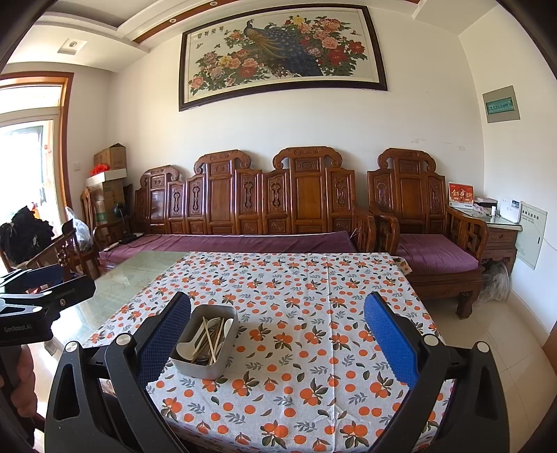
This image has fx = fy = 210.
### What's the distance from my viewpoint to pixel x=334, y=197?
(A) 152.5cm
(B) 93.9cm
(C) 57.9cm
A

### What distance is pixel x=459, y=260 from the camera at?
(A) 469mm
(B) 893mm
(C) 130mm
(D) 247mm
B

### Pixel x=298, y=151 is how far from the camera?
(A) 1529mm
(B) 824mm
A

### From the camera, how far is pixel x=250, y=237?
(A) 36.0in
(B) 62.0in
B

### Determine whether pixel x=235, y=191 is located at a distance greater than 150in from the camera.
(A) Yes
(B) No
B

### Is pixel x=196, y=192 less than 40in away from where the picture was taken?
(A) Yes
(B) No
B

